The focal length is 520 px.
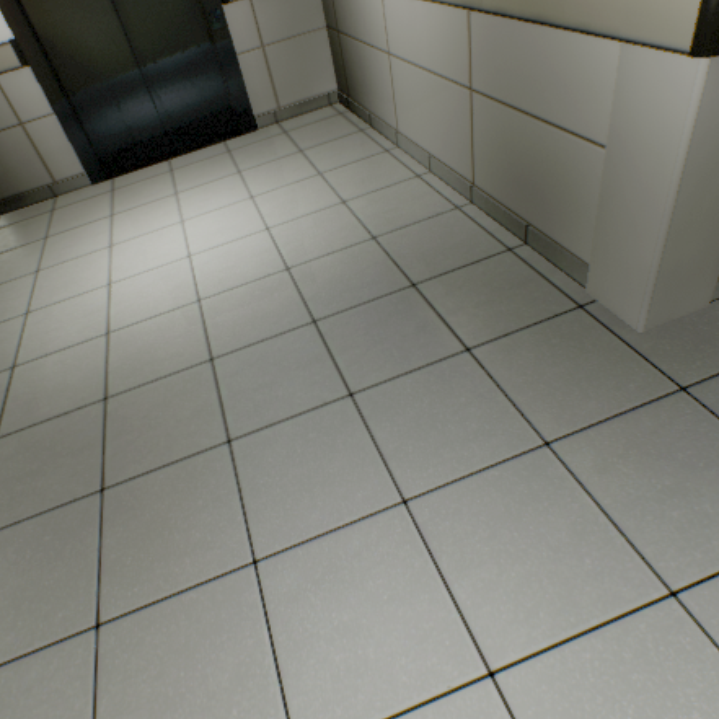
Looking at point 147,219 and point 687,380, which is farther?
point 147,219

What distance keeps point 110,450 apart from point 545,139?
7.08ft

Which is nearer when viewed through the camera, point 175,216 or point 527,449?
point 527,449

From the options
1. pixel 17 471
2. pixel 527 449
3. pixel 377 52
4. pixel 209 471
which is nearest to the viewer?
pixel 527 449

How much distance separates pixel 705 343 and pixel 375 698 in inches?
63.2

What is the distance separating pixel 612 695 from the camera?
51.2 inches

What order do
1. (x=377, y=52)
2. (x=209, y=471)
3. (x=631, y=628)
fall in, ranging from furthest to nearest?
(x=377, y=52)
(x=209, y=471)
(x=631, y=628)

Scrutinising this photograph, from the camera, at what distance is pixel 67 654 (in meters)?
1.51

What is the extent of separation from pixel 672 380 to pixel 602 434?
0.34m

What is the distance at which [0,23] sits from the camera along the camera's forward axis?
130 inches

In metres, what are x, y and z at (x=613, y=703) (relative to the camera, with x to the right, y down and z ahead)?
(0.56, 0.77, 1.29)

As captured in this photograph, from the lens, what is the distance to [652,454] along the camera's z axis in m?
1.70

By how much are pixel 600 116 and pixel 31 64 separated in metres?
3.87

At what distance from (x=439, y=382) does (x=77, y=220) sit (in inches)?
124

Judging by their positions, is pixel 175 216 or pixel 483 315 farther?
pixel 175 216

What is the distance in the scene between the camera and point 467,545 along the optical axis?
5.19 ft

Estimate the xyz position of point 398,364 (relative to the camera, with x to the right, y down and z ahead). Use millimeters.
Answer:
(145, 14, 2131)

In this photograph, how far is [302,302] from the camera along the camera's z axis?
252 centimetres

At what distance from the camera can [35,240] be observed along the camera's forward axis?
358 centimetres

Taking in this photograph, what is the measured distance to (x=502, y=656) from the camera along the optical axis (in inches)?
54.3

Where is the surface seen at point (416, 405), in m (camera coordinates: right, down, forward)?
(0.20, 0.16, 1.97)

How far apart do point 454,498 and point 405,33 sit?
2578mm

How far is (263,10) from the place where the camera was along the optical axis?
386 cm
